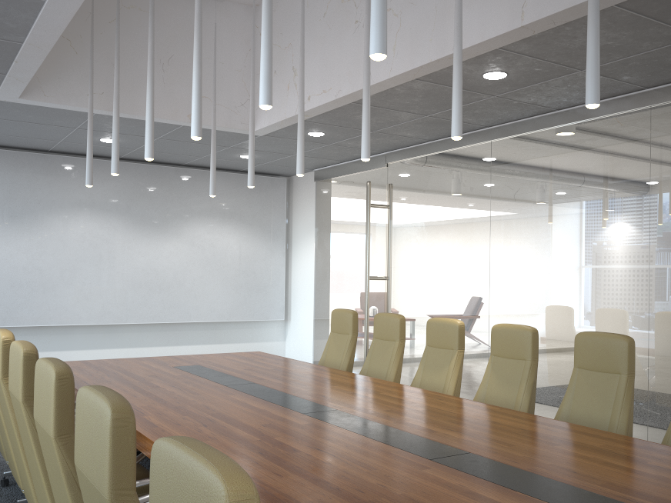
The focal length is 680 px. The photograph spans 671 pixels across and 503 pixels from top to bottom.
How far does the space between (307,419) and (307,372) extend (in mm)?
1970

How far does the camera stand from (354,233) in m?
10.3

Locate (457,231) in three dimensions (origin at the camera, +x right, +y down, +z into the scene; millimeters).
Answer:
(1493, -239, 8356)

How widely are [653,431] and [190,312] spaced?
7.13 m

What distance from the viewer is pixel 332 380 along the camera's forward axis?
5.60 m

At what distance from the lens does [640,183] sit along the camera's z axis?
6294 mm

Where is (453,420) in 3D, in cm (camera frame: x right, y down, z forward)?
(71, 102, 410)

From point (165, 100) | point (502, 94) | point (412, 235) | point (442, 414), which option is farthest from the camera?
point (412, 235)

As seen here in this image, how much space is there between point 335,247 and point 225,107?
3346mm

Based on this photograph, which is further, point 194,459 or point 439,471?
point 439,471

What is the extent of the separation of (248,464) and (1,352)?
1749mm

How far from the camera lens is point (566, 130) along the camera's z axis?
7026 mm

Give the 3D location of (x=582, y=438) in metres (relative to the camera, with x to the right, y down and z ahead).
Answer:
(1.34, 1.01, 3.67)

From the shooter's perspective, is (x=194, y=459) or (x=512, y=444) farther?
(x=512, y=444)

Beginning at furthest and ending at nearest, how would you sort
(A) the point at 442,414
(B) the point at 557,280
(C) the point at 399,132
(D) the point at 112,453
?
1. (C) the point at 399,132
2. (B) the point at 557,280
3. (A) the point at 442,414
4. (D) the point at 112,453

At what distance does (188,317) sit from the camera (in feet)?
35.8

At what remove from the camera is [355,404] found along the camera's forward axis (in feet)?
15.0

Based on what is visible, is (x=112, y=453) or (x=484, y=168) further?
(x=484, y=168)

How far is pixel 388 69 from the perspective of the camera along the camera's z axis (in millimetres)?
6003

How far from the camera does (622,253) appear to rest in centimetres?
643

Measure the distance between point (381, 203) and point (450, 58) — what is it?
4.37 metres

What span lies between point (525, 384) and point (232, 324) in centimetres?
725

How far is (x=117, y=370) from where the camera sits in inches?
236
